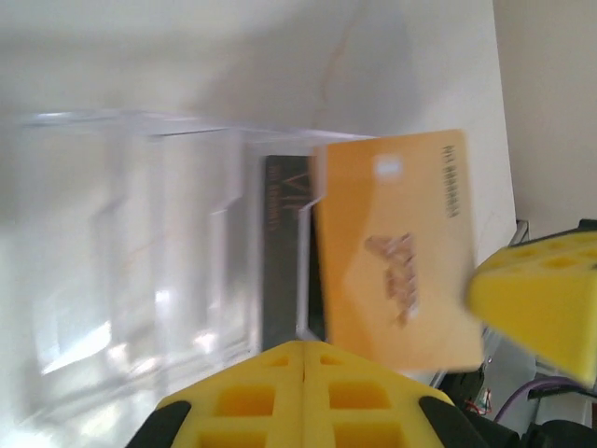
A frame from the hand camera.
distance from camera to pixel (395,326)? 0.131 m
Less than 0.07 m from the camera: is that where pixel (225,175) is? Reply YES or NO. NO
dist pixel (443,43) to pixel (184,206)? 0.261 m
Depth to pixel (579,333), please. 0.108 m
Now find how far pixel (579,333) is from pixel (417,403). 0.080 m
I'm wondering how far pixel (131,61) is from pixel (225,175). 0.058 m
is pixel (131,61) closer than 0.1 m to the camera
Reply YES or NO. NO
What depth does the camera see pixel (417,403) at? 0.061 m
